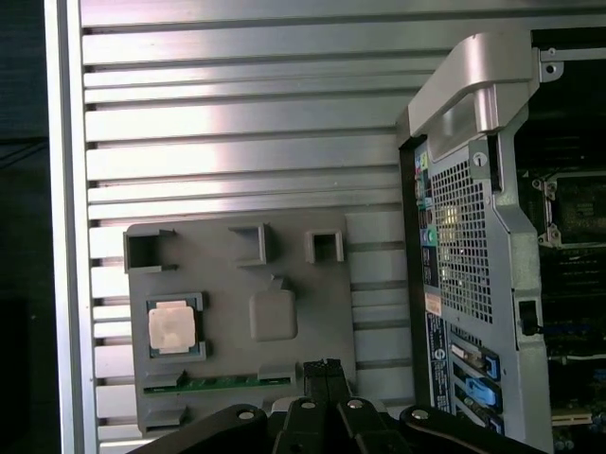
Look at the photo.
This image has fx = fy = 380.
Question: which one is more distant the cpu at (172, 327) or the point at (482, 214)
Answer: The cpu at (172, 327)

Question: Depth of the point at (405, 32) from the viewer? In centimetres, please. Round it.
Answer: Approx. 39 cm

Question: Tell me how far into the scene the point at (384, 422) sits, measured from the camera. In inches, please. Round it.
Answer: Approx. 4 in

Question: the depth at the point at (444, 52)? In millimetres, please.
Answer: Approx. 391 mm

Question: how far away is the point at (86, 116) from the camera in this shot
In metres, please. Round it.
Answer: Approx. 0.38 m

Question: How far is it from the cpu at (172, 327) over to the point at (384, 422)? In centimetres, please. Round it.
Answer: Approx. 29 cm

